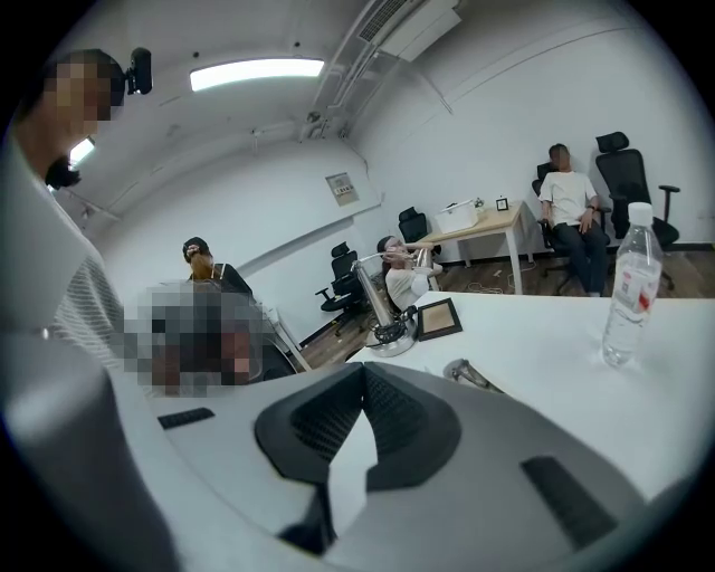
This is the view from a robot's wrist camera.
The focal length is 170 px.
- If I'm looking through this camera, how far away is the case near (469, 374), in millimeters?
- Roughly 238 mm from the viewpoint.
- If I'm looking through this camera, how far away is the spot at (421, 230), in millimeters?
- Roughly 2520 mm from the viewpoint.
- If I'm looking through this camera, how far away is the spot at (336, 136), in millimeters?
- Roughly 2568 mm from the viewpoint.
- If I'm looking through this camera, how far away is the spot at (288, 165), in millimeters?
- Roughly 2217 mm from the viewpoint.
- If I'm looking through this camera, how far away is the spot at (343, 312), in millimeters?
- Roughly 2873 mm from the viewpoint.
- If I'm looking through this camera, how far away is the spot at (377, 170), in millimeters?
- Roughly 2711 mm from the viewpoint.
